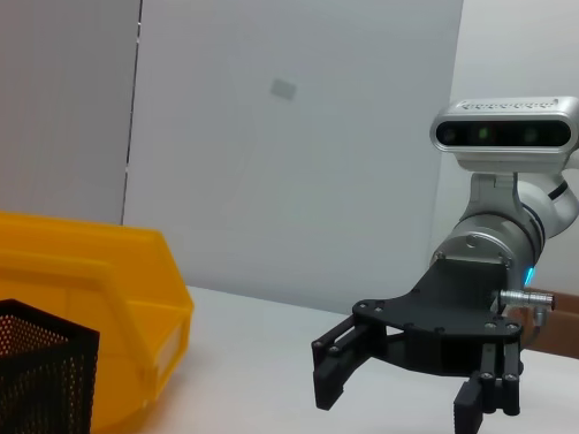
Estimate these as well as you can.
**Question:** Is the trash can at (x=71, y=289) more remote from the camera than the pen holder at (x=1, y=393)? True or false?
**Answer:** True

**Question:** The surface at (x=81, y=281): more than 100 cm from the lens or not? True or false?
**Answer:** False

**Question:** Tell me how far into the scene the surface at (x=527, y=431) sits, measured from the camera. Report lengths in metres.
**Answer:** Depth: 0.560 m.

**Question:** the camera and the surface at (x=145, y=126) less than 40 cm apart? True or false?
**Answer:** False

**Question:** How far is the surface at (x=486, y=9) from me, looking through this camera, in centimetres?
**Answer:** It's about 235.9 cm away.

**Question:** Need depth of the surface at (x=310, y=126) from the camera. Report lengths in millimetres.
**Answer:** About 848 mm from the camera.

